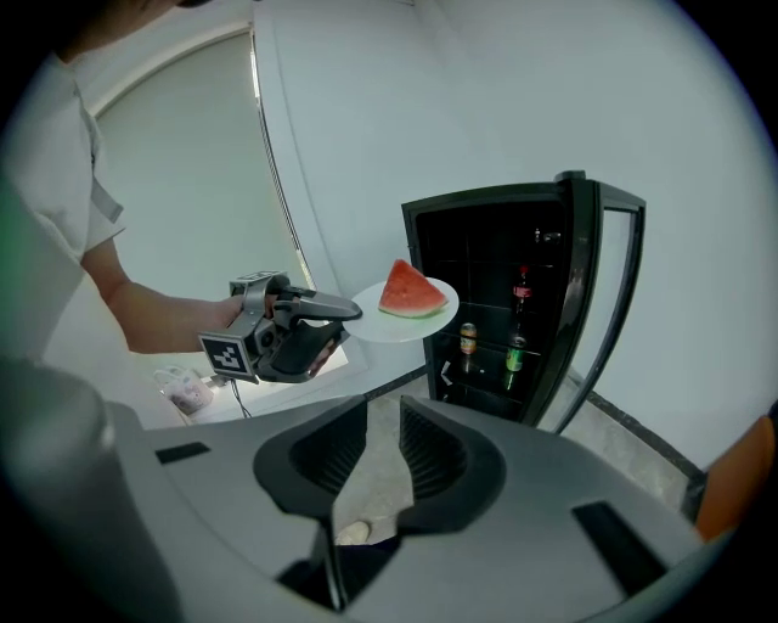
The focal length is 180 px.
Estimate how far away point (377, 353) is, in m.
1.01
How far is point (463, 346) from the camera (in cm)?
70.4
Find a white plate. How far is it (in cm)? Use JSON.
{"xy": [377, 325], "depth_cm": 21.0}
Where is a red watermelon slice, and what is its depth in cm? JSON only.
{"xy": [409, 295], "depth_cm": 20.1}
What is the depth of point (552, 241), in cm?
27.5
